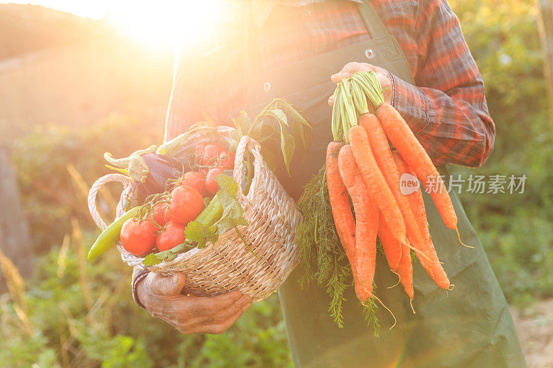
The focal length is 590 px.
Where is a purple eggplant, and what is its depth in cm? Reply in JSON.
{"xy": [148, 169], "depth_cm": 80.3}
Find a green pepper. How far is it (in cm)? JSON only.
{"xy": [110, 235], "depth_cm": 80.3}
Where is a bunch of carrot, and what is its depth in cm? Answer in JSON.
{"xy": [380, 188], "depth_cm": 72.8}
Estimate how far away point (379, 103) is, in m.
0.700
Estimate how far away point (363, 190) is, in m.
0.744
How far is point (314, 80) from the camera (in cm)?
80.0
